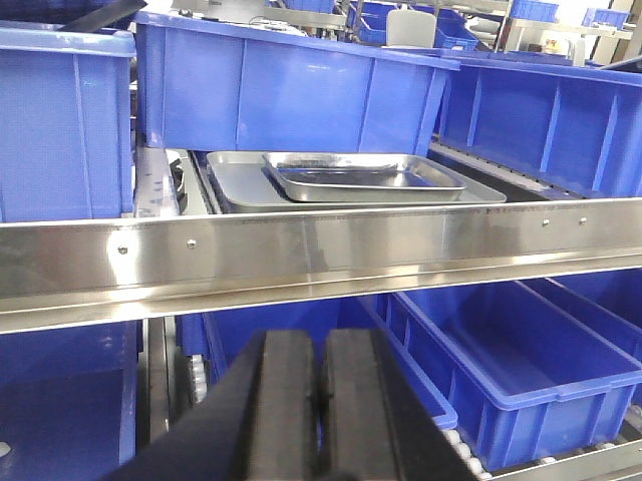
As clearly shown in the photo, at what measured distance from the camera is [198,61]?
2.185 ft

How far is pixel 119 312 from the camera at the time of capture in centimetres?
45.0

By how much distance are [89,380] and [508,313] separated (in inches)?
37.90

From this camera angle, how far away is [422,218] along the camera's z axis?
1.810ft

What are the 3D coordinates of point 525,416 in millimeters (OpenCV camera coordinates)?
(379, 347, 876)

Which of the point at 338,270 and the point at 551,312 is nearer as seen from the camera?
the point at 338,270

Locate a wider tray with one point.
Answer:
(233, 186)

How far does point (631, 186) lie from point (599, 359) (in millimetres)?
504

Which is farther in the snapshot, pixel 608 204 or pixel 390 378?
pixel 608 204

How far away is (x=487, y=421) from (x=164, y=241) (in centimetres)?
72.2

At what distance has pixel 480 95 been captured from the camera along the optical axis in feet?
2.956

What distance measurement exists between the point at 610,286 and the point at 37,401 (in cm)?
137.5

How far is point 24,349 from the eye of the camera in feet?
3.129

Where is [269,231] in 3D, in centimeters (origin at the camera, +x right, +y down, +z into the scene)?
(-3.8, 1.4, 48.6)

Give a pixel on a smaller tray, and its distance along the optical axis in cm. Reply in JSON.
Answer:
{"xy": [365, 175], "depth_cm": 67.5}

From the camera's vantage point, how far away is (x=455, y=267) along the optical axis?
593mm

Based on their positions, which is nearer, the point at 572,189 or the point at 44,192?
the point at 44,192

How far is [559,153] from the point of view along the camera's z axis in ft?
2.465

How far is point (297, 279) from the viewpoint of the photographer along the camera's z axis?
0.520 meters
